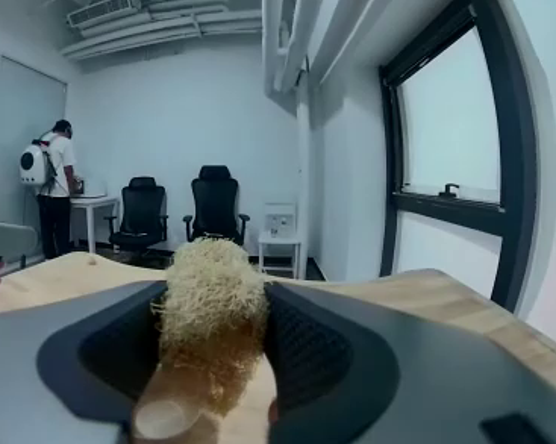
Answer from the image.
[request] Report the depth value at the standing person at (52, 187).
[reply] 1.56 metres.
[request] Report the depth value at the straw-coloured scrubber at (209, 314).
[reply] 0.09 metres.
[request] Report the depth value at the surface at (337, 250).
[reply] 1.92 metres.
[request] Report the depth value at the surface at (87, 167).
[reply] 2.26 metres.
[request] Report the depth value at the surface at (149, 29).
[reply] 1.67 metres.
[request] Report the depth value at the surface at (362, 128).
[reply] 1.49 metres.
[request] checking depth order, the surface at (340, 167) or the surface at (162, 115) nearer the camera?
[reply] The surface at (340, 167).
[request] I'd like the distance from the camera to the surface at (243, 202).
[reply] 2.60 metres.
